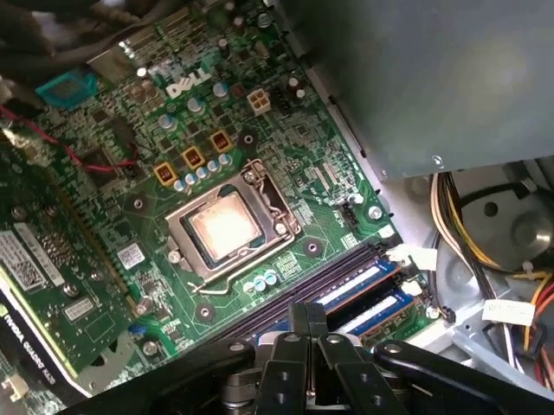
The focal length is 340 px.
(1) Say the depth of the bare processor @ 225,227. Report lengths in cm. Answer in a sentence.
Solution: Along the camera's viewing axis, the bare processor @ 225,227 is 19.8 centimeters out.
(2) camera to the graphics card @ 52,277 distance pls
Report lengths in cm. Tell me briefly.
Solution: The graphics card @ 52,277 sits 14.7 centimeters from the camera.
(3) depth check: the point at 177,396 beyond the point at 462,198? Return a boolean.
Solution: false
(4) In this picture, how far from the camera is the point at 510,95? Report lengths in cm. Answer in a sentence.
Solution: The image puts the point at 510,95 at a depth of 9.1 centimeters.
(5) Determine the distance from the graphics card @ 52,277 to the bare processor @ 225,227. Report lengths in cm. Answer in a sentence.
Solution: The distance from the graphics card @ 52,277 to the bare processor @ 225,227 is 8.7 centimeters.
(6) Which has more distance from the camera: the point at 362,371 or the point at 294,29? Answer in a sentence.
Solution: Of the point at 294,29 and the point at 362,371, the more distant from the viewpoint is the point at 294,29.
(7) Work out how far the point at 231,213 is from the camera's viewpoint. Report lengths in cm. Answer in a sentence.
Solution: Looking through the camera, the point at 231,213 is about 19.8 centimeters away.
